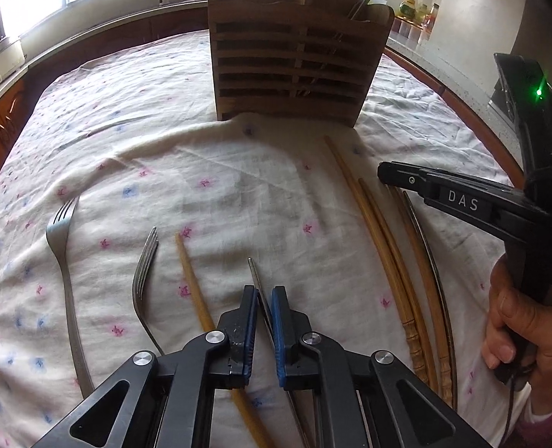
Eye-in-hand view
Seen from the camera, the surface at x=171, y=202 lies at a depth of 14.8 cm.
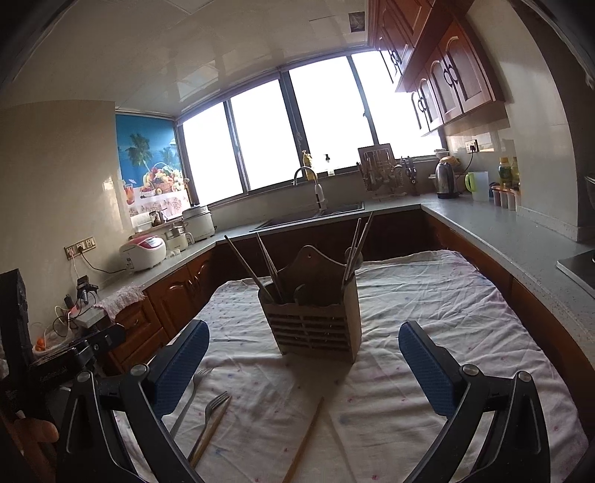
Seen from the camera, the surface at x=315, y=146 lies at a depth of 191.8 cm.
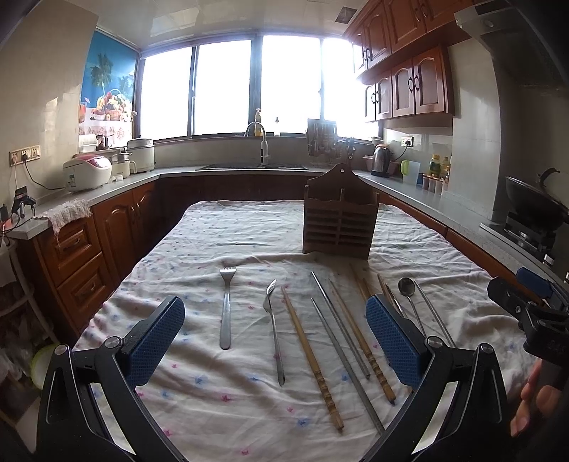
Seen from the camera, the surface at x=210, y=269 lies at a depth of 38.0 cm.
